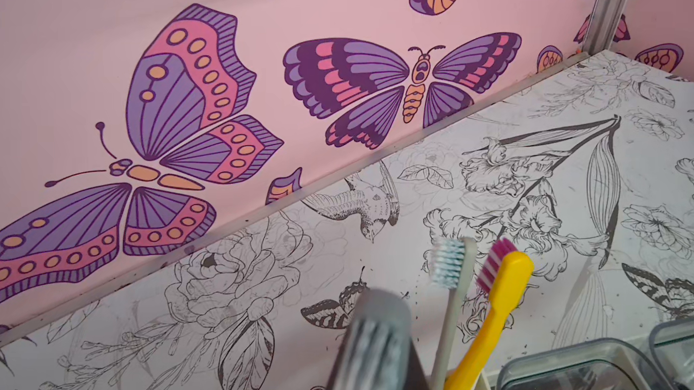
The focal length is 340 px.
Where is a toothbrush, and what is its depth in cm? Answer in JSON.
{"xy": [509, 267], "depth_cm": 12.6}
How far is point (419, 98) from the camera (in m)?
0.483
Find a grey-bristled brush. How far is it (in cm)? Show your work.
Location: (370, 379)
Endpoints: (338, 368), (404, 384)
Span in the image = sqrt((404 - 338)^2 + (384 - 368)^2) = 68 px
True span: about 1.4 cm
Distance from the camera = focal length * true span / span in the image = 340 * 1.4 / 68 = 7.0 cm
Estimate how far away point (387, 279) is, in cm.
32.0
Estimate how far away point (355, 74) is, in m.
0.407
